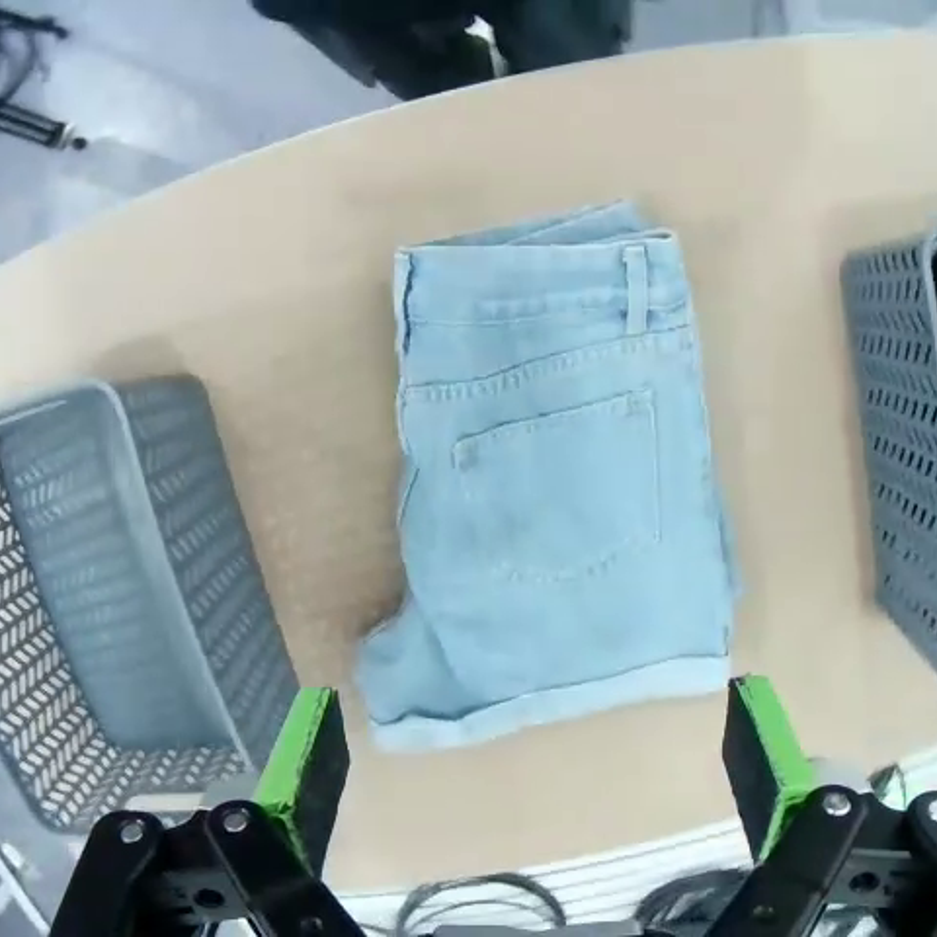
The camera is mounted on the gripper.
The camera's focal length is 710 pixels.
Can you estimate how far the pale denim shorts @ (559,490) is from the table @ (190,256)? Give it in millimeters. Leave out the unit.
293
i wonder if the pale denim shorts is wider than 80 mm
Yes
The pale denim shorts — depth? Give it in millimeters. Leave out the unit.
444
